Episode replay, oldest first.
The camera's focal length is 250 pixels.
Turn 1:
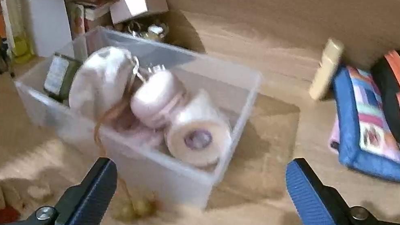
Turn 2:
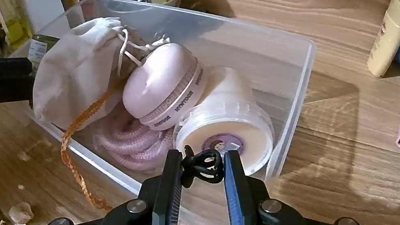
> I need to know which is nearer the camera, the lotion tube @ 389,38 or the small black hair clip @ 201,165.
The small black hair clip
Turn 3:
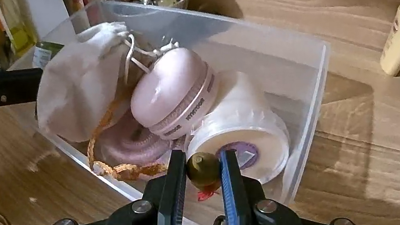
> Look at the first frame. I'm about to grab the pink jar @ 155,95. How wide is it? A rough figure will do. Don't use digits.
Six centimetres
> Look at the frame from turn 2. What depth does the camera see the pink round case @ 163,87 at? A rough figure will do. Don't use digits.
Fifteen centimetres
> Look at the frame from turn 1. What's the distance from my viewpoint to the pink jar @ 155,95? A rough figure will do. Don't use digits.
Twenty-four centimetres
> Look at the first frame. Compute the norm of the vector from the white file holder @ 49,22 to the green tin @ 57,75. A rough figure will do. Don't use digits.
Sixteen centimetres
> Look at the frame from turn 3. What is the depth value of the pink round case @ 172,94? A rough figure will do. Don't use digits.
Fifteen centimetres
